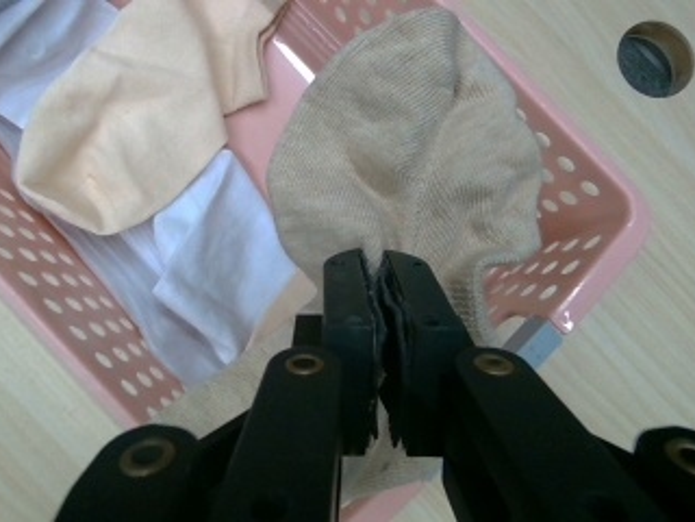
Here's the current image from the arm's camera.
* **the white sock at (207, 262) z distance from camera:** 23.3 cm
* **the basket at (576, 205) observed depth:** 22.3 cm
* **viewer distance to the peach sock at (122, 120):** 23.8 cm
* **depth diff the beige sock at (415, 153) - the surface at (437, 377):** 5.3 cm
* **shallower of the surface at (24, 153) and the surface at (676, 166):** the surface at (24, 153)
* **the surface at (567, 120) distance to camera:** 19.6 cm
